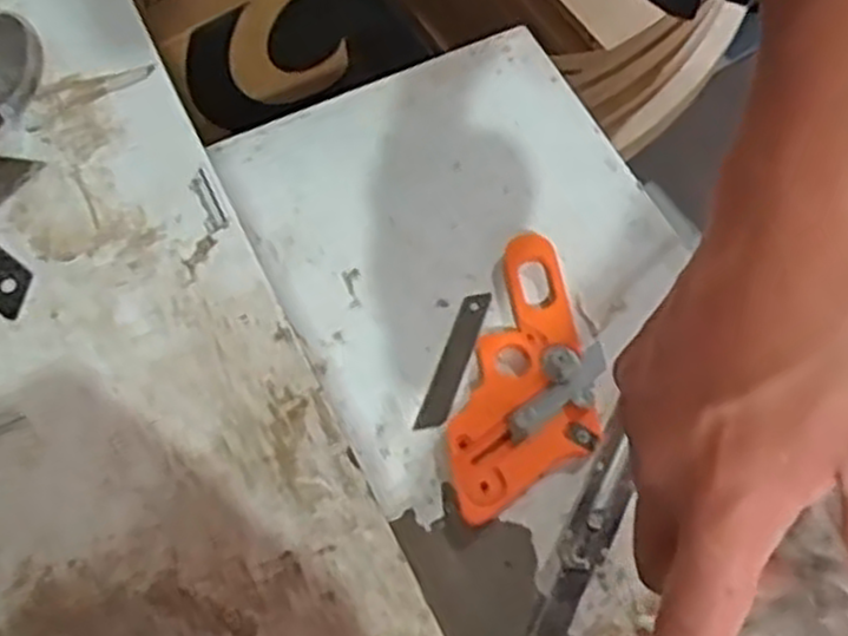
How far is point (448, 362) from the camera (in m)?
0.590
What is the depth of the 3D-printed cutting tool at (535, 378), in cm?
57.8
